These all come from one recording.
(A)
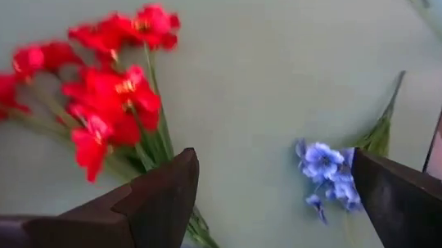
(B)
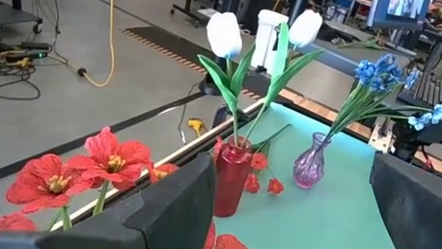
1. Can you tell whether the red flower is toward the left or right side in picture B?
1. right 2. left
2. left
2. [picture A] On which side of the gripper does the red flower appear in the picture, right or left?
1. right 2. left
2. left
